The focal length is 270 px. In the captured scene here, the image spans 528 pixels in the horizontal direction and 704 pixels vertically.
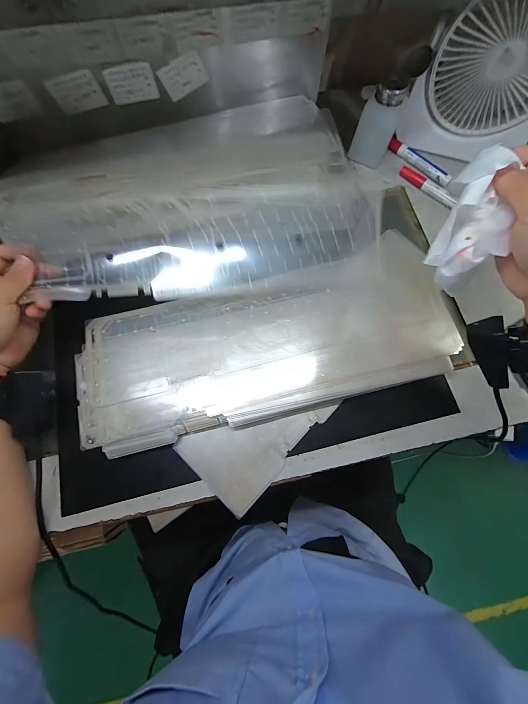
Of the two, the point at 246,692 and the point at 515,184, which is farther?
the point at 515,184

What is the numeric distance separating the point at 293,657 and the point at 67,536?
2.947ft

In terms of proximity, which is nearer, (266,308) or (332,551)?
(266,308)

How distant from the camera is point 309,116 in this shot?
0.427 meters

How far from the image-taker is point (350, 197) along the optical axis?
0.320 metres

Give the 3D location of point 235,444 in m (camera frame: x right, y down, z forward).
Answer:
(-0.034, 0.108, 0.318)

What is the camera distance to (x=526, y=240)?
8.88 inches

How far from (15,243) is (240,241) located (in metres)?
0.239

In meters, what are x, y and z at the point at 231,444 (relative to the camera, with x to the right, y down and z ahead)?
(-0.038, 0.108, 0.317)

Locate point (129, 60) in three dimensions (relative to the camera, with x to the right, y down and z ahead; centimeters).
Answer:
(-16.4, -35.7, 33.2)

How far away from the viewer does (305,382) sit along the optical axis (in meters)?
0.313

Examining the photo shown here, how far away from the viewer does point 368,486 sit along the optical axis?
556 mm

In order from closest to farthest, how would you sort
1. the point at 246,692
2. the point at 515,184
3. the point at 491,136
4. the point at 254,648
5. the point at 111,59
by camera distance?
the point at 246,692 → the point at 515,184 → the point at 254,648 → the point at 111,59 → the point at 491,136

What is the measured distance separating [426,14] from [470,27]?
0.586 feet

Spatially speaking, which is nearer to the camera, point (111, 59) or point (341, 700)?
point (341, 700)

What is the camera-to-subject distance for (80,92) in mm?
343

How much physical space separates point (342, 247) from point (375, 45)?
1.471ft

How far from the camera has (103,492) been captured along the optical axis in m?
0.309

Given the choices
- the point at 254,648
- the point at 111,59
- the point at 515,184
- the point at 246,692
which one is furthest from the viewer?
the point at 111,59

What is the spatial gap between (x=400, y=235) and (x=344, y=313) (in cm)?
18.1

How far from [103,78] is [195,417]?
441 mm

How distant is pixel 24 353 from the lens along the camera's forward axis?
308 mm

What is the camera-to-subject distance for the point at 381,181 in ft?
1.469
